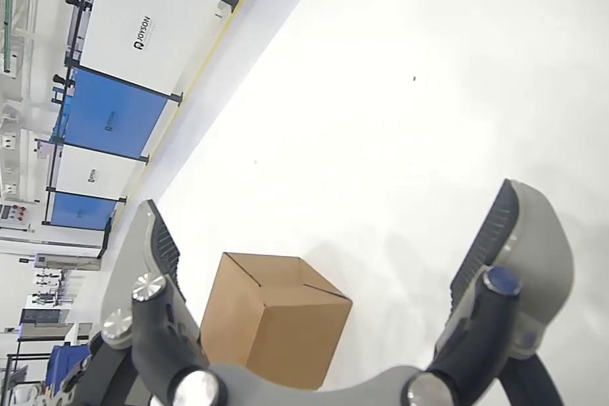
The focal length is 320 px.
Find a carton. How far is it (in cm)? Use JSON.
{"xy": [274, 317], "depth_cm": 21.7}
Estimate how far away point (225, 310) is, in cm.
24.8
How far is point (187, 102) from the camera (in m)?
3.809
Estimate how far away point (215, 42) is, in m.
3.538
